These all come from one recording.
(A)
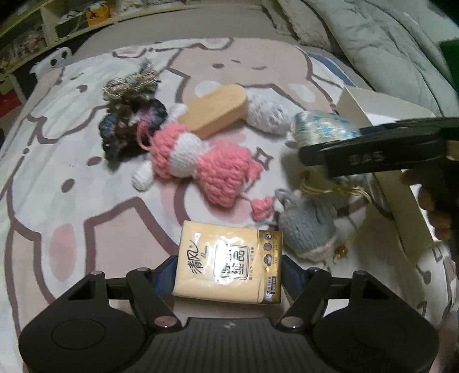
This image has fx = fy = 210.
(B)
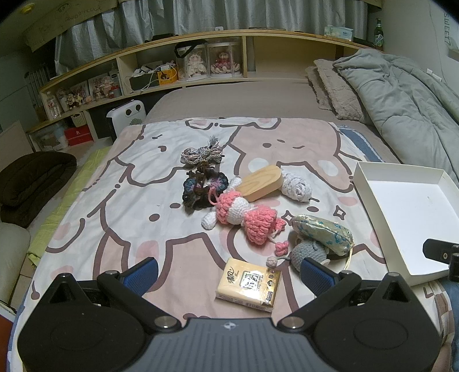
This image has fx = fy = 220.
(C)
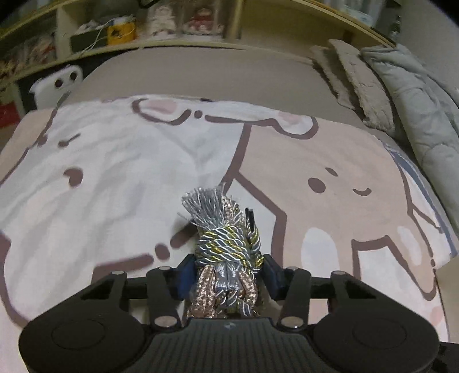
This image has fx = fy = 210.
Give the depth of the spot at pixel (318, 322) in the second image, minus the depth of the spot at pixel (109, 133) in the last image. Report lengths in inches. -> -6.8 inches
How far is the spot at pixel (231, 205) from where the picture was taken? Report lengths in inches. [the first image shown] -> 7.8 inches
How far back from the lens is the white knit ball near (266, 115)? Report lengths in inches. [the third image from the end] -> 9.7 inches
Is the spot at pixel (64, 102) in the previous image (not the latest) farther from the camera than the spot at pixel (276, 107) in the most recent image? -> yes
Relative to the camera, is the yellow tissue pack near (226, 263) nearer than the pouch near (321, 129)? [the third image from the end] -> yes
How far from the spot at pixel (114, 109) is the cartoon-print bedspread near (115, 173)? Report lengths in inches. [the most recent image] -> 5.3 inches
